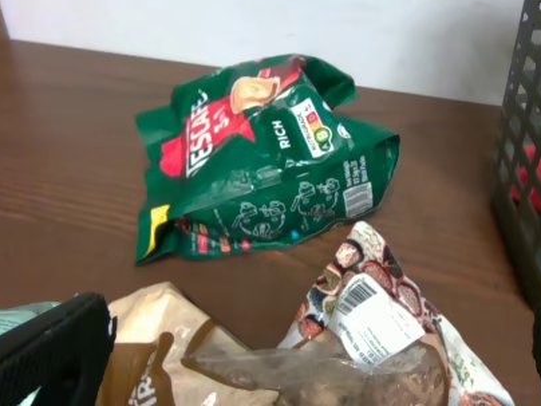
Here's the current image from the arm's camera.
Relative to the brown packet @ (168, 331), does the gripper go away from or toward it when sliding slightly left in the camera's view?
A: away from B: toward
B

If only the left half of the picture were blacked out, would the brown packet @ (168, 331) be mostly blacked out too?
A: no B: yes
B

If rows were numbered upward starting from the bottom edge, which of the brown packet @ (168, 331) or the green pack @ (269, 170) would be in a higher-numbered row?
A: the green pack B: the brown packet
A

